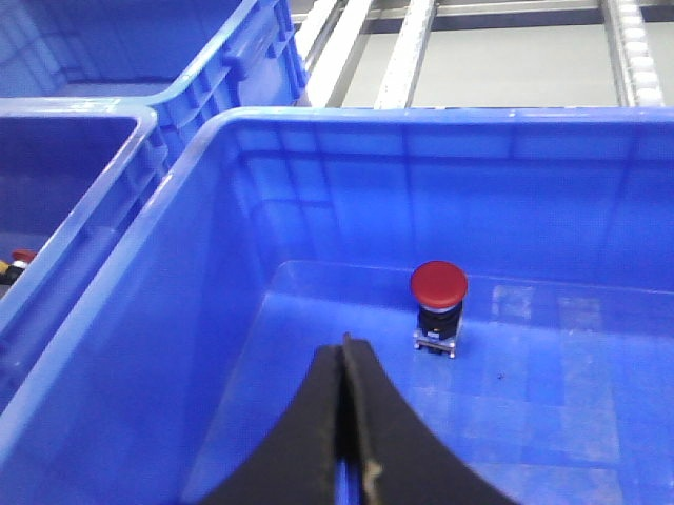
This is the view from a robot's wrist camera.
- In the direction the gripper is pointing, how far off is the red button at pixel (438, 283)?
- Only counting the approach direction, the red button at pixel (438, 283) is forward of the fingertip plane by 21.6 centimeters.
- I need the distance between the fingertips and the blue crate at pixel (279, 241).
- From the fingertips, the distance to the blue crate at pixel (279, 241) comes to 34.4 centimeters.
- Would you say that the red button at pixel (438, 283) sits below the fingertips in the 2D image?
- No.
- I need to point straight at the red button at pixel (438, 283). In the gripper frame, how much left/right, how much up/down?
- The sideways and vertical offset from the gripper's axis to the red button at pixel (438, 283) is 6.8 centimeters right and 7.8 centimeters down.
